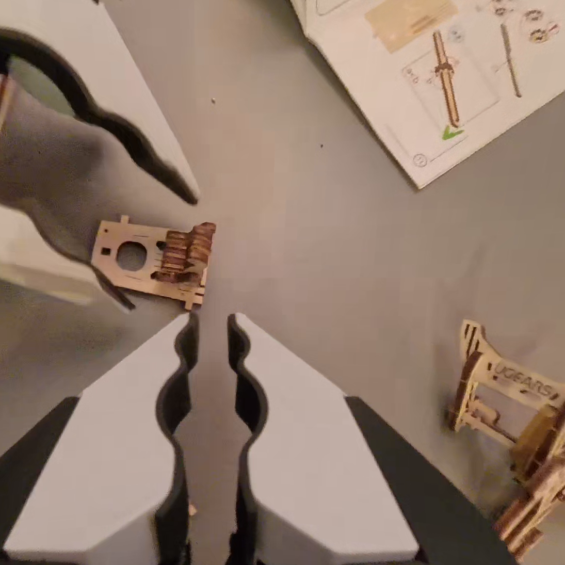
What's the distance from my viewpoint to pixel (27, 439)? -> around 0.070 m
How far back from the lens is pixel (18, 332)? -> around 0.155 m
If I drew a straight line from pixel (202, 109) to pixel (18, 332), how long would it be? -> around 0.128 m
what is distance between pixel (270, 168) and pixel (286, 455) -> around 0.150 m
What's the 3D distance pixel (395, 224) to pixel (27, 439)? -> around 0.176 m
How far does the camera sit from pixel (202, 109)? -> around 0.202 m
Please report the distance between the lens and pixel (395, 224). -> around 0.206 m
